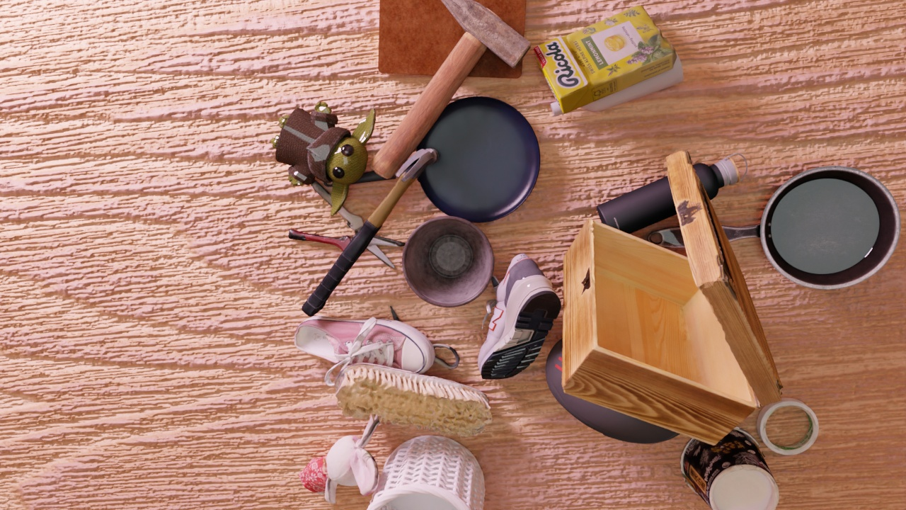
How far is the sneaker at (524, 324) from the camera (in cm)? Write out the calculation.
Edges: (538, 266), (482, 378)
True size parallel to the image plane: about 20.1 cm
Apparent size = sqrt((538 - 482)^2 + (378 - 266)^2) = 125 px
Focal length: about 650 px
Distance = focal length * true size / apparent size = 650 * 20.1 / 125 = 104.5 cm
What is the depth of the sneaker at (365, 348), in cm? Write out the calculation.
Edges: (294, 342), (434, 347)
True size parallel to the image plane: about 23.0 cm
Apparent size = sqrt((434 - 294)^2 + (347 - 342)^2) = 140 px
Distance = focal length * true size / apparent size = 650 * 23.0 / 140 = 106.8 cm
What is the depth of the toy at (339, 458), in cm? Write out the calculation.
Edges: (299, 478), (378, 423)
True size parallel to the image plane: about 16.3 cm
Apparent size = sqrt((378 - 299)^2 + (478 - 423)^2) = 96 px
Distance = focal length * true size / apparent size = 650 * 16.3 / 96 = 110.4 cm
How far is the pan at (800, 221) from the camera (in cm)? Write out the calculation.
Edges: (723, 227), (900, 227)
True size parallel to the image plane: about 27.5 cm
Apparent size = 900 - 723 = 177 px
Distance = focal length * true size / apparent size = 650 * 27.5 / 177 = 101.0 cm
